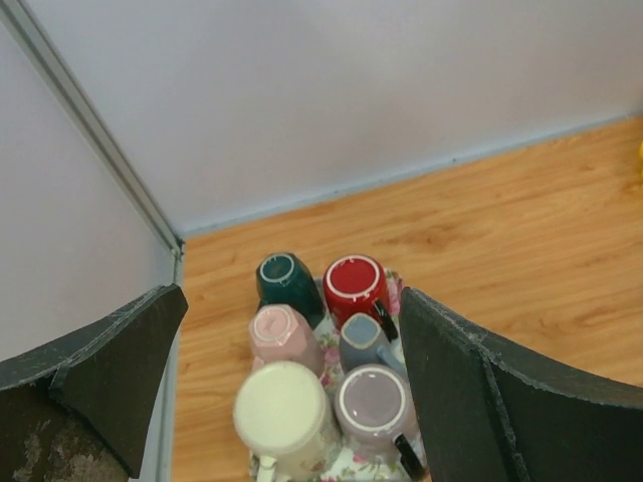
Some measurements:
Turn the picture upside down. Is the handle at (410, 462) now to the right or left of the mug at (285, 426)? Left
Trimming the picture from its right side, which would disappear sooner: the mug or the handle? The handle
